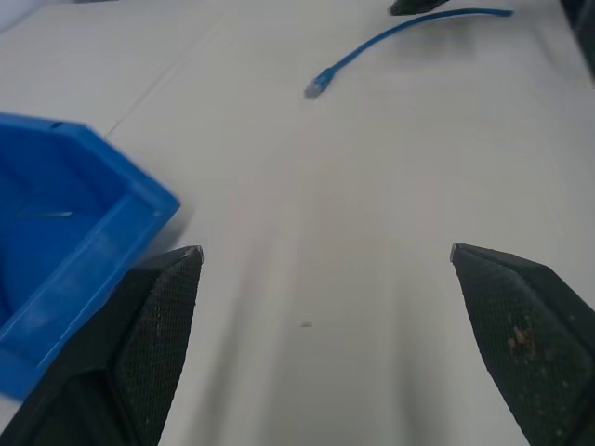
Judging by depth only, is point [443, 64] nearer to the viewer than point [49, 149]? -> no
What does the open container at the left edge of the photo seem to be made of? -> It seems to be made of smooth, rigid plastic.
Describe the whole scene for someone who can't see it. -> The camera looks across a pale, mostly empty surface, with two dark gripper fingers at the lower left and lower right. Part of an open blue bin is in view on the left. A blue cable with a clear plug lies near the top, with something dark beside it.
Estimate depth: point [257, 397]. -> about 15.8 cm
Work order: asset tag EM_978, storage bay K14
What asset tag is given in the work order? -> The asset tag is EM_978.
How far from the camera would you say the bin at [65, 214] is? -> about 25.0 cm
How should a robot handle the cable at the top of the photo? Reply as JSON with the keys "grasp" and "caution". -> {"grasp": "Close the jaws gently around the cable just behind its plug.", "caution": "Avoid bending it sharply or squeezing the clear plug hard."}
